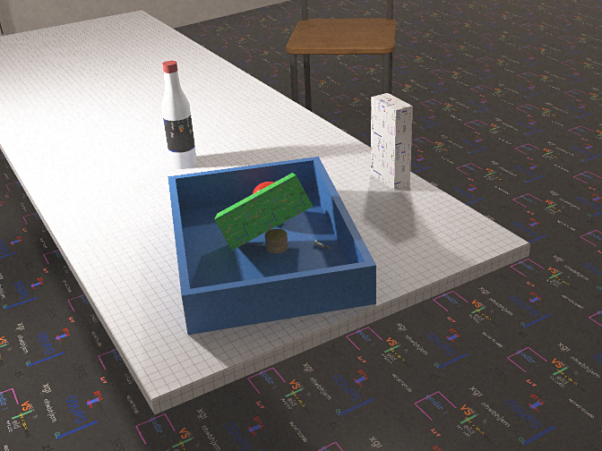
Q: Is the cylinder located at [276, 241] more than 0.8 meters from where the picture was taken? Yes or no?
A: Yes.
Q: Camera distance of the surface at [250, 395]? Report lengths in meters. Roughly is fine.
A: 2.0 meters.
Q: What distance is the bottle located at [177, 120] from the camera at? Report lengths in meters. Roughly is fine.
A: 1.6 meters.
Q: Distance of the box located at [262, 211] from the lens? Report lengths in meters. Roughly is fine.
A: 1.3 meters.
Q: Distance of the cylinder located at [276, 241] relative to the bottle located at [177, 120]? Report lengths in meters. Roughly is fine.
A: 0.4 meters.
Q: From the camera, how far is the surface at [271, 385]? Report lengths in meters. Roughly is fine.
A: 2.0 meters.
